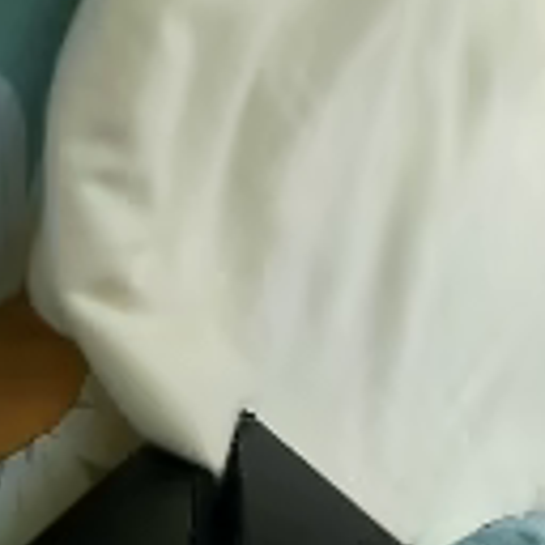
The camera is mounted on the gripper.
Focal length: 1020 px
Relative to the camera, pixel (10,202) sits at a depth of 6.6 inches.
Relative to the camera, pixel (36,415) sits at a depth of 7.8 inches.
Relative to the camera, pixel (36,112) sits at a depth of 6.4 inches.
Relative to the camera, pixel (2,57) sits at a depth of 6.0 inches.
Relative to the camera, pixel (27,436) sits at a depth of 7.8 inches.
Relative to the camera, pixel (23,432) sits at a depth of 7.7 inches.
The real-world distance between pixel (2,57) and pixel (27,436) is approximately 3.1 inches.
